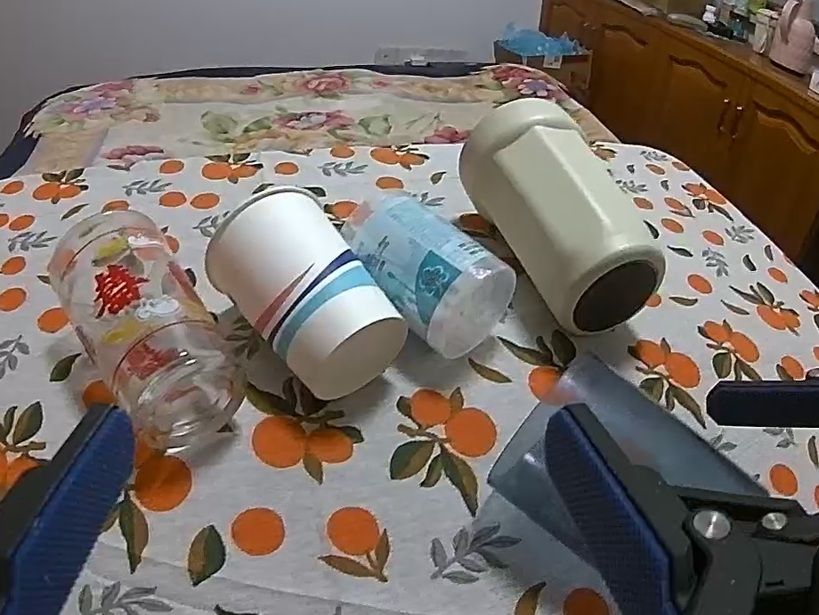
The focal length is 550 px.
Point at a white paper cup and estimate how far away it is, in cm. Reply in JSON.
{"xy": [275, 255], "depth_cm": 24.1}
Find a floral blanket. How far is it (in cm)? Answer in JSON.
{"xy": [117, 122], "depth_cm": 109.3}
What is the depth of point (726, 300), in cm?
31.4
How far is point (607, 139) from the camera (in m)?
1.129
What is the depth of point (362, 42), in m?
2.147
